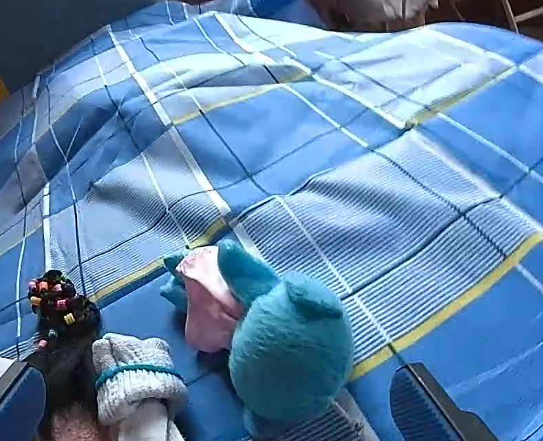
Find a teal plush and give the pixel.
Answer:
(287, 350)

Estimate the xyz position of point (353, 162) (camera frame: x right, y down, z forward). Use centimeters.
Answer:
(6.8, -4.8, 34.2)

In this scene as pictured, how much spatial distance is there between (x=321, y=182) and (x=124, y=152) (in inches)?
8.89

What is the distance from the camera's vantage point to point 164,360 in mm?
228

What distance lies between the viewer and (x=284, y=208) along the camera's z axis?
0.323 metres

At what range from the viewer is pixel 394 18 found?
830 mm

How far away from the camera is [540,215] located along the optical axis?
0.251 metres

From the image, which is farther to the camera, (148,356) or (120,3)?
(120,3)

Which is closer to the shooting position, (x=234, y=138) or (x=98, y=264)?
(x=98, y=264)

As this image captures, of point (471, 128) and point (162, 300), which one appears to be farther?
point (471, 128)

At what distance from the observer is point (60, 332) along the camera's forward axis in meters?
0.266

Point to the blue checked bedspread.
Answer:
[466, 199]

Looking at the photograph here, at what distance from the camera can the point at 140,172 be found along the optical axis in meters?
0.404

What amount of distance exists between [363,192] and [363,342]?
12.2 cm

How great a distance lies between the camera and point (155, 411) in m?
0.200

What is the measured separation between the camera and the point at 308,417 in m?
0.190

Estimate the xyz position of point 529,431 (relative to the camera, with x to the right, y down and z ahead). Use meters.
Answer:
(0.133, 0.101, 0.163)

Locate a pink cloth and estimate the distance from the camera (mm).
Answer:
(208, 302), 227 mm

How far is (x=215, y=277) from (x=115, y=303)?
12.3 centimetres

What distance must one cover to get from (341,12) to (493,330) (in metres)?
0.875
